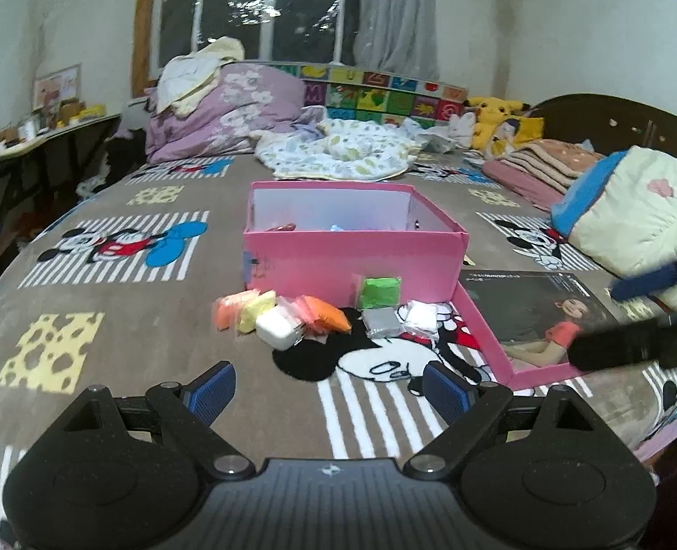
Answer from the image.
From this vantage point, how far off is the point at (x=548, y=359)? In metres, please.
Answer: 0.33 meters
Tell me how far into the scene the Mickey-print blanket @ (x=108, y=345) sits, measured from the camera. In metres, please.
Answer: 0.31 meters
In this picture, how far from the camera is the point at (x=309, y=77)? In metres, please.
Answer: 1.59 meters
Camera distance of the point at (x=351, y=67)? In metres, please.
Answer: 1.58 meters
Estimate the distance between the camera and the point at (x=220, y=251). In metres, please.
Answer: 0.53 meters
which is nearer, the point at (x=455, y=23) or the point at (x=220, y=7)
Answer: the point at (x=220, y=7)
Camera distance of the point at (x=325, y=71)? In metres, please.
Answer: 1.58 meters
